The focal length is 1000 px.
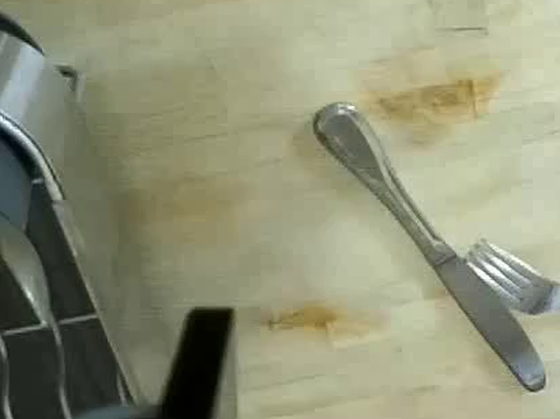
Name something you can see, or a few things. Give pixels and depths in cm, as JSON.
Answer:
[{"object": "silver fork", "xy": [555, 299], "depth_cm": 59.2}, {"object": "knife", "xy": [442, 250], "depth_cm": 57.2}]

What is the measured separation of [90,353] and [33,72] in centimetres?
17.9

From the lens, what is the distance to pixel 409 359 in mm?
620

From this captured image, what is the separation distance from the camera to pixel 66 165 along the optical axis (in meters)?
0.412

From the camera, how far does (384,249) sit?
1.878 ft

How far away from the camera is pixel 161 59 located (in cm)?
49.9

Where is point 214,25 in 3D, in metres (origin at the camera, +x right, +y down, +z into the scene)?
(-0.032, -0.090, 0.491)

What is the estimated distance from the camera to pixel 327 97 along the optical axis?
1.693 ft

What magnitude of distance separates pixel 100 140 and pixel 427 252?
194 mm

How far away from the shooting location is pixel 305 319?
23.52 inches

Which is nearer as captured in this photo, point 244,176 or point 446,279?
point 244,176

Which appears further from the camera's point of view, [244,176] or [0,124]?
[244,176]

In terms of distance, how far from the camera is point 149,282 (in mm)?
576

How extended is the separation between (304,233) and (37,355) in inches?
6.28

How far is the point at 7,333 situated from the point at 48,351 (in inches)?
0.91

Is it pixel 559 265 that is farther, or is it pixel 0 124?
pixel 559 265

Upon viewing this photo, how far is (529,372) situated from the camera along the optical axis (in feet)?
2.047

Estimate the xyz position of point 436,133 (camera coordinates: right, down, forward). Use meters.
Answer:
(0.084, -0.040, 0.532)
